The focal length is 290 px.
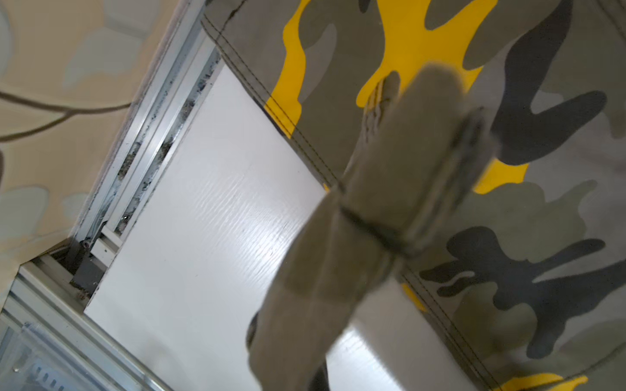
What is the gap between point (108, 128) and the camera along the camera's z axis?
10.49 inches

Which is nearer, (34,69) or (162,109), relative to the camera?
(34,69)

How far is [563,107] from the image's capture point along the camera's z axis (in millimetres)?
185

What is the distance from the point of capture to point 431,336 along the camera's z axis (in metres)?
0.232

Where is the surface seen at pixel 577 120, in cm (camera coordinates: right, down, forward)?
(15.7, -4.1, 18.6)

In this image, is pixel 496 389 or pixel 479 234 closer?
pixel 479 234

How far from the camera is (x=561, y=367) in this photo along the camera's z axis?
22.0 cm

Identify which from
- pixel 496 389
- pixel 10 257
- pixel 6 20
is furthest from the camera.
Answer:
pixel 10 257

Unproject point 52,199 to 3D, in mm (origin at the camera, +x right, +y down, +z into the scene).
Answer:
(-247, 4, 259)

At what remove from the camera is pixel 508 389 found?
9.13 inches

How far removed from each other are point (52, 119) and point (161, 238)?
0.378 feet

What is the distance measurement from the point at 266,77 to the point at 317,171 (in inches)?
2.80

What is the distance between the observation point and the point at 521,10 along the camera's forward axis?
0.583ft

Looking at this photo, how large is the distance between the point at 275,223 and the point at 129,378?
246 mm

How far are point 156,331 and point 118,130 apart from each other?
7.59 inches

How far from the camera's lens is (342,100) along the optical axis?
0.202m

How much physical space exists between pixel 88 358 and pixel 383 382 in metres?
0.318

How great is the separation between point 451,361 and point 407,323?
0.047 m

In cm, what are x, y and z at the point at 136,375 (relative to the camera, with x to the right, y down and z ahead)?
(-19.3, 18.4, 29.1)

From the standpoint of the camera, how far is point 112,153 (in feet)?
0.950

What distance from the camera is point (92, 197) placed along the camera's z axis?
306mm

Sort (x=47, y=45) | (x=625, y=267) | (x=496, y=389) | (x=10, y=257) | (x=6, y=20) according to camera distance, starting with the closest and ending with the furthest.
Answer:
(x=6, y=20) → (x=47, y=45) → (x=625, y=267) → (x=496, y=389) → (x=10, y=257)

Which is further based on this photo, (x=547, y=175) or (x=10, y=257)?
(x=10, y=257)
